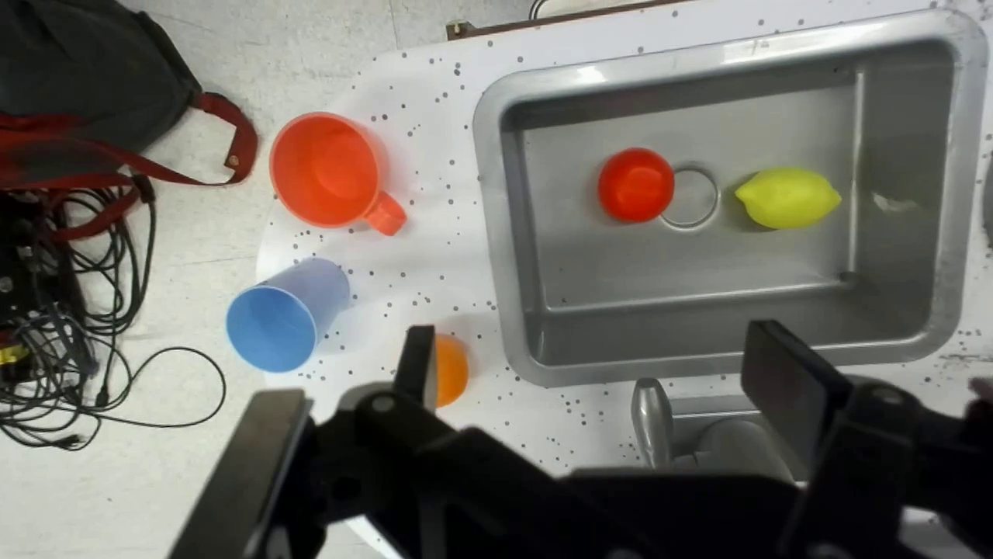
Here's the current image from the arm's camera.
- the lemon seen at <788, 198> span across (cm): 3.5
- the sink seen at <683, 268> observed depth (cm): 37.7
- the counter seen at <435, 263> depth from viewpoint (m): 0.340
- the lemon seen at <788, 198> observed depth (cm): 32.6
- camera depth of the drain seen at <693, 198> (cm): 36.5
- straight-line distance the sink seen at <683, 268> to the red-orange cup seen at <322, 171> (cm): 23.6
